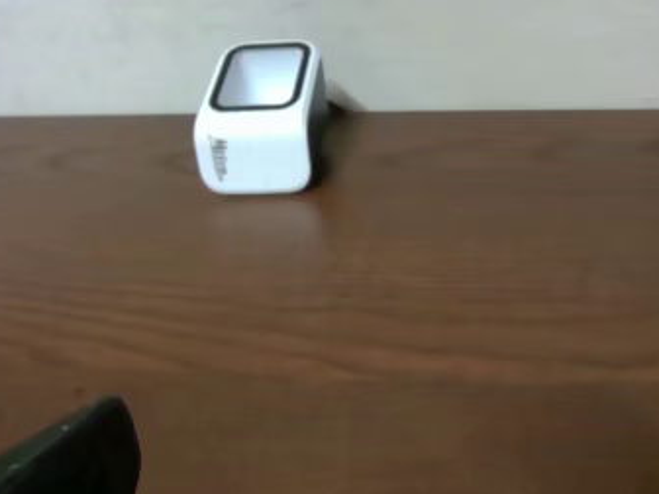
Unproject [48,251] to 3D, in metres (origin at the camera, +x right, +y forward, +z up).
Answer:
(-0.194, 0.489, -0.002)

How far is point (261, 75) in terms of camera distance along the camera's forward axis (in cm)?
51.0

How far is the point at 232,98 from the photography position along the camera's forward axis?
501mm

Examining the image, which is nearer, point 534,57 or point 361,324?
point 361,324

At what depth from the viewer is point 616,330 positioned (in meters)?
0.328

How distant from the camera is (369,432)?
12.01 inches

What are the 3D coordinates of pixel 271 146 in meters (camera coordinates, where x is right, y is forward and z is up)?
(-0.040, 0.475, 0.074)

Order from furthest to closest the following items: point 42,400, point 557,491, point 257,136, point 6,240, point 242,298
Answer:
point 6,240, point 257,136, point 242,298, point 42,400, point 557,491

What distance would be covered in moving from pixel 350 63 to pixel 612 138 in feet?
0.824

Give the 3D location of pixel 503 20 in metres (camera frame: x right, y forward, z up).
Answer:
(0.152, 0.533, 0.200)

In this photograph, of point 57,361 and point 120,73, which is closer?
point 57,361

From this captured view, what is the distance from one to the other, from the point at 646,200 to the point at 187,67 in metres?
0.447

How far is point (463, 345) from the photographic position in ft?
1.115

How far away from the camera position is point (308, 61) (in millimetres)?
510

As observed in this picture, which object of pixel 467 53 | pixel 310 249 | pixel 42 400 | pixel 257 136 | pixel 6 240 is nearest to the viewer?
pixel 42 400

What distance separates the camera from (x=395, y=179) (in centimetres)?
50.3

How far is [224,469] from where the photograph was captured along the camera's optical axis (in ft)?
0.996

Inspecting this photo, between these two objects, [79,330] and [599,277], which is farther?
[79,330]

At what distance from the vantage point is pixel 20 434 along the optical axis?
346 mm

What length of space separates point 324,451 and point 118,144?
1.408 feet

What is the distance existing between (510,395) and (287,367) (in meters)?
0.119

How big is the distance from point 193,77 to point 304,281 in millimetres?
326

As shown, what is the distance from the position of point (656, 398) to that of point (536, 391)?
57mm
